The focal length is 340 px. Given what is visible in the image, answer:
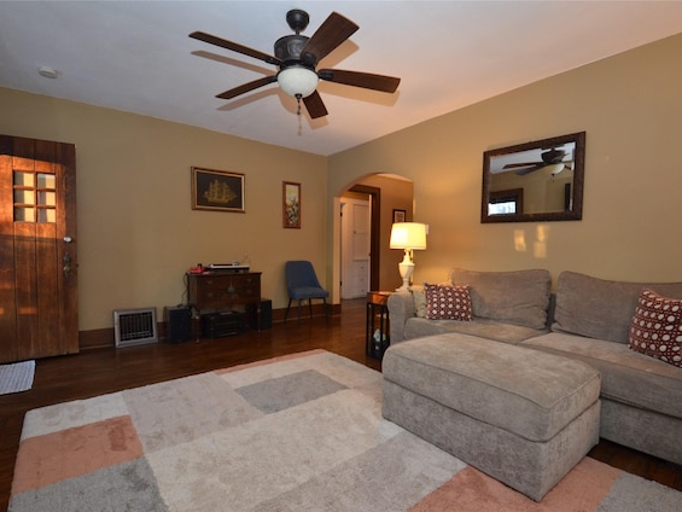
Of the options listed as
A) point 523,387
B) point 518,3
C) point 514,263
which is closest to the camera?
point 523,387

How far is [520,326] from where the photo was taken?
285cm

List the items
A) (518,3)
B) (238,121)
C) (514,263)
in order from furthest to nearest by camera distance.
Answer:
(238,121), (514,263), (518,3)

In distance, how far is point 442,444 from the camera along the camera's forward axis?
6.04 ft

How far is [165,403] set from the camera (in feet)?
7.75

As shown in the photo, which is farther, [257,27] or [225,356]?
[225,356]

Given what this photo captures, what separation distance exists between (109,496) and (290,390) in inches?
50.6

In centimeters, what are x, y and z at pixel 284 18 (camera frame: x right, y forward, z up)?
(-37, 220, 156)

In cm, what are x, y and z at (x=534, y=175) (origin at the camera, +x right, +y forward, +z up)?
(178, 313, 74)

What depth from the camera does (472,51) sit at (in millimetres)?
2600

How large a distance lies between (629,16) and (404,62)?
4.79ft

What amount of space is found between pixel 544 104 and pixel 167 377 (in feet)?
13.6

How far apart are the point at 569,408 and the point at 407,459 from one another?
819 mm

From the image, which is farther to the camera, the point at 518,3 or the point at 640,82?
the point at 640,82

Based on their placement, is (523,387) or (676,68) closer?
(523,387)

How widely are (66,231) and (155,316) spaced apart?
127 cm

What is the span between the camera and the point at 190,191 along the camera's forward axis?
432 centimetres

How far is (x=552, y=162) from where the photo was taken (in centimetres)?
304

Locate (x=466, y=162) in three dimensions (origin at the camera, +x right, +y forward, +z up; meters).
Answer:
(1.36, 3.67, 1.02)

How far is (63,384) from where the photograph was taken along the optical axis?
2.71m

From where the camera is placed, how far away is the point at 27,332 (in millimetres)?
3183

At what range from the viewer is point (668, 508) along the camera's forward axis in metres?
1.47

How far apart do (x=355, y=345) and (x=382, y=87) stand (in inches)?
106
